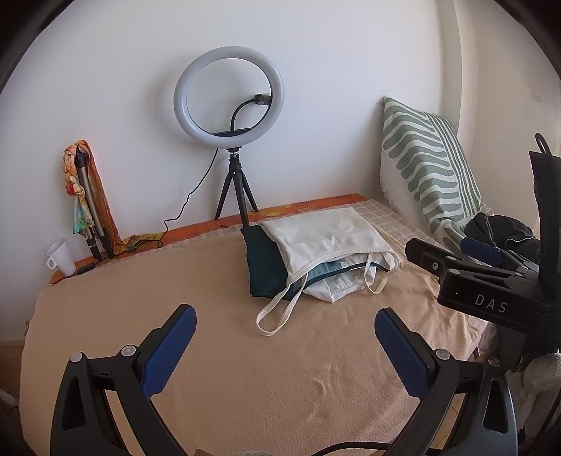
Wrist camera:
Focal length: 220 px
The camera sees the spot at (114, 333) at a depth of 28.1 centimeters.
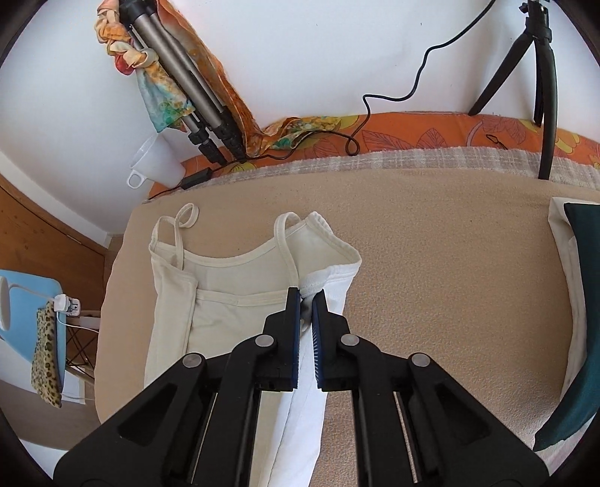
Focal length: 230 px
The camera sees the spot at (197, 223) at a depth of 29.5 centimeters.
